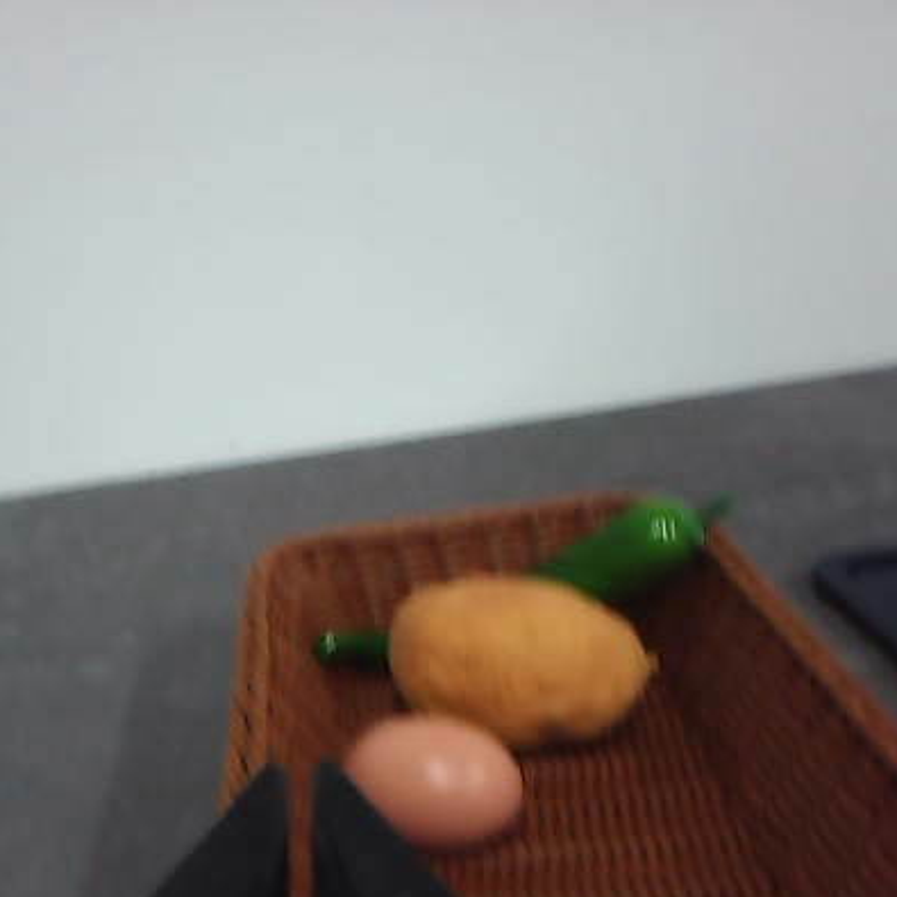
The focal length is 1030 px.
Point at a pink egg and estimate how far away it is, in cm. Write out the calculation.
Pixel: (432, 780)
Endpoints: (384, 721), (498, 835)
Span in pixels = √((498 − 384)² + (835 − 721)²) = 161 px
Real span ≈ 5.1 cm
Distance = focal length × real span / span in pixels = 1030 × 5.1 / 161 = 32.6 cm
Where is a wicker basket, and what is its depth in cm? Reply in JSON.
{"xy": [830, 818], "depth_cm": 30.4}
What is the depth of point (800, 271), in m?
0.734
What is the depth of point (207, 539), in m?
0.640
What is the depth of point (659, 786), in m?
0.365
